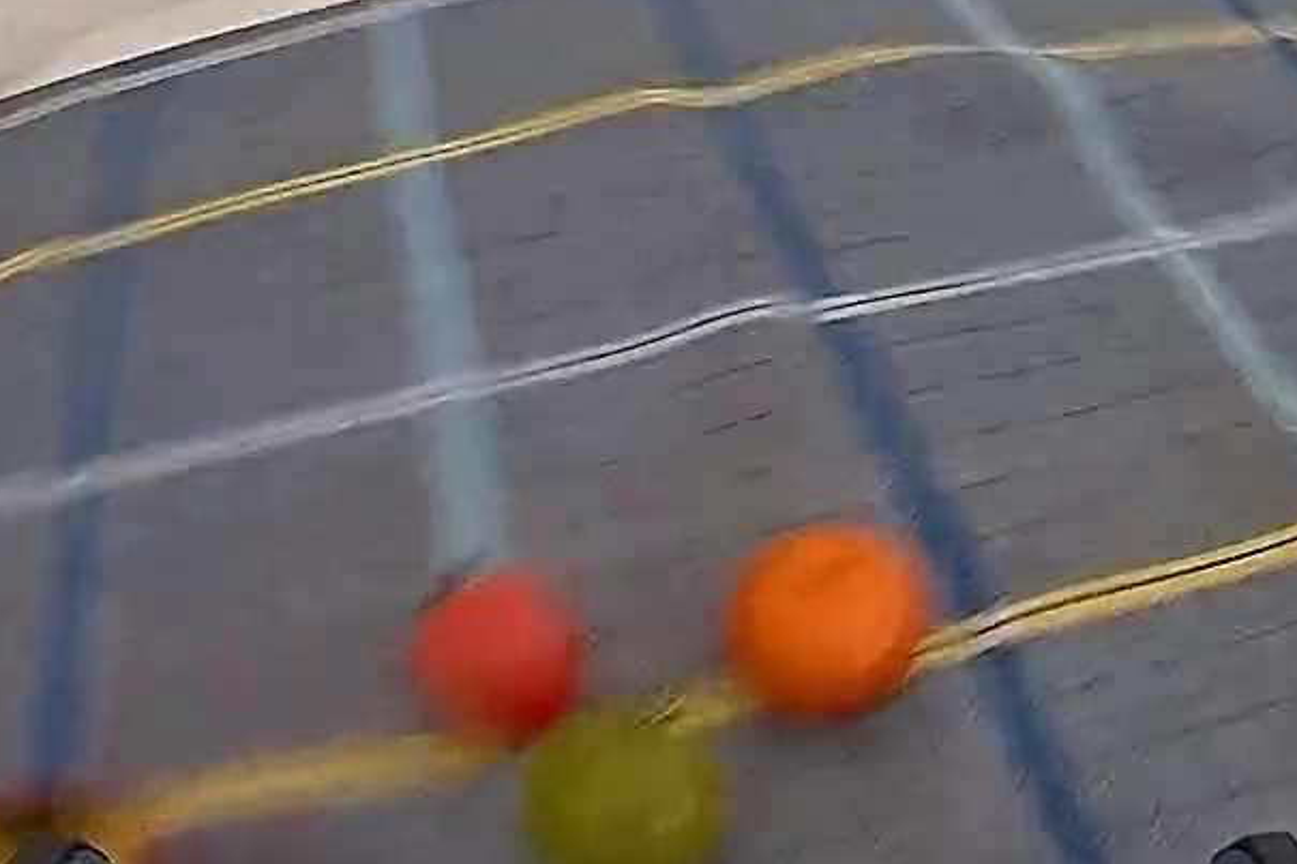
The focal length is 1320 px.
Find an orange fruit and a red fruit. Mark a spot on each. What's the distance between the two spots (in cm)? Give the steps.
Orange fruit: at (826, 618), depth ≈ 25.0 cm
Red fruit: at (494, 657), depth ≈ 25.4 cm
Offset in the image plane ≈ 6.5 cm
Depth offset = 25.4 - 25.0 = 0.4 cm
Distance = √(offset in the image plane² + depth offset²) = √(6.5² + 0.4²) = 6.5 cm
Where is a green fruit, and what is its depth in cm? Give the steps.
Location: (622, 807)
Edge pixels: (522, 805), (727, 805)
Size in the image = 727 - 522 = 205 px
True size ≈ 3.7 cm
Depth = focal length × true size / size in the image = 1320 × 3.7 / 205 = 23.8 cm
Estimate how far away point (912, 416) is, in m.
0.317
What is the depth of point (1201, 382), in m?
0.316
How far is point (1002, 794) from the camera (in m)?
0.249
